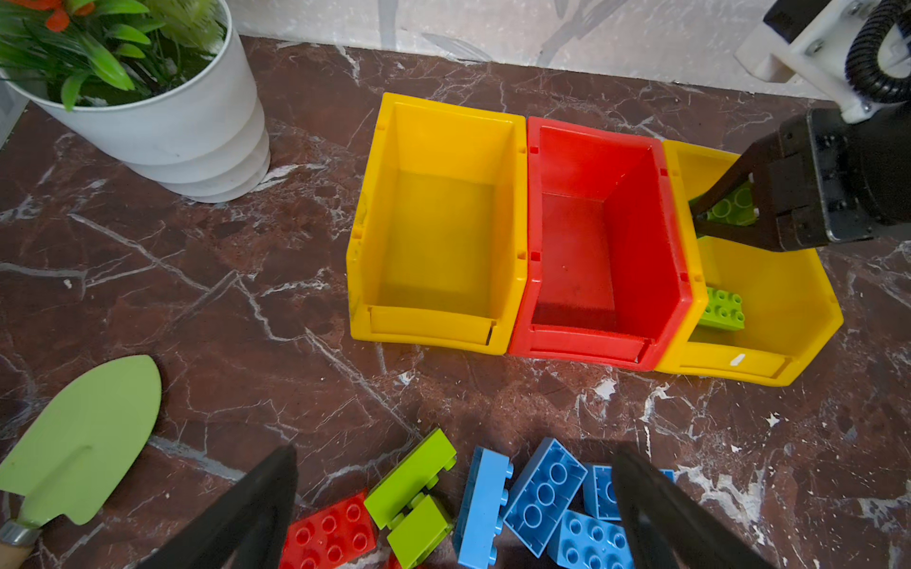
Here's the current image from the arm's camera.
To reach the red bin @ x=608, y=295, does the lime green brick @ x=419, y=532 need to go left or right, judging by the image?
[1] right
[2] left
1
For the red bin @ x=608, y=295 to end up at the yellow container @ x=438, y=265, does it shift right or left?
[1] left
[2] right
1
In comparison with the green lego @ x=415, y=472, is the red bin @ x=608, y=295 positioned left or right in the photo?
[1] left
[2] right
2
Do you think the red bin @ x=608, y=295 is too wide for the gripper fingers if they open to 30 centimetres?
[1] Yes
[2] No
2
Is the gripper opening of 7 centimetres too narrow to fit around the yellow container @ x=438, y=265?
[1] No
[2] Yes
2
The lime green brick @ x=419, y=532 is the goal; which way does the yellow container @ x=438, y=265 move relative to the camera: farther or closer?
[1] farther
[2] closer
2
If the robot picked up the lime green brick @ x=419, y=532 and carried it to the red bin @ x=608, y=295, would that object end up farther from the camera or closer to it than where it started?
[1] farther
[2] closer
1
